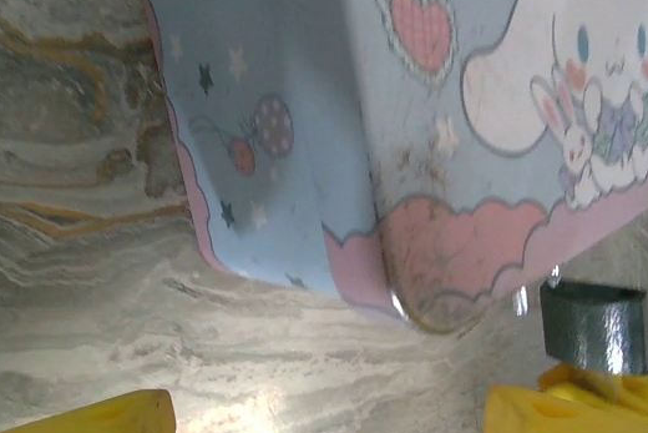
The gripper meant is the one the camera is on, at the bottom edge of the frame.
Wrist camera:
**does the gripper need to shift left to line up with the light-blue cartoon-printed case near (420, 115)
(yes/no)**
No

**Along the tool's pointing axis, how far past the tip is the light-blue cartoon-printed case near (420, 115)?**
Around 0.009 metres to go.

